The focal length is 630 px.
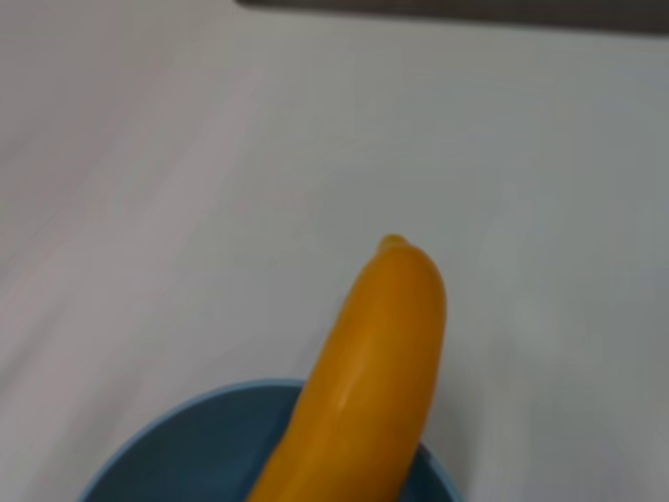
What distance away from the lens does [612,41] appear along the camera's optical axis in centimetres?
42.4

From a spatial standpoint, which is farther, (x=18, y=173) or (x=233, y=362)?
(x=18, y=173)

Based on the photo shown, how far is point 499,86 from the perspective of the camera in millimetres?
415

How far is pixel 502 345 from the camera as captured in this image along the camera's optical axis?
12.03 inches

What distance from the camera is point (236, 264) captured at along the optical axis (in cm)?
36.1

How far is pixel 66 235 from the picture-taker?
398 mm

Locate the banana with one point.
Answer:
(366, 366)

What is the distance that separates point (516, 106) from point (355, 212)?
5.00 inches

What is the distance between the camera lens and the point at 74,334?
35.2 centimetres

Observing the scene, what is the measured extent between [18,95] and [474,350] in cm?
40.7

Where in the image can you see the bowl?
(189, 451)

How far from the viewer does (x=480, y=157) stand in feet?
1.245

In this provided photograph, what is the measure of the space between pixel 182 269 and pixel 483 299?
170 mm

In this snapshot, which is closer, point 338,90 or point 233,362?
point 233,362

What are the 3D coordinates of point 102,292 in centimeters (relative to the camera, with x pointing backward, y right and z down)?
(-36.6, -13.7, 2.3)

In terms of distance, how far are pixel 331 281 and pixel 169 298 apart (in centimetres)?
9.2

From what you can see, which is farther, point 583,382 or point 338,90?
point 338,90

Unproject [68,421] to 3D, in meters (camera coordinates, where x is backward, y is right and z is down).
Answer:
(-0.321, -0.137, 0.085)

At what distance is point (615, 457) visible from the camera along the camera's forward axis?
0.269m
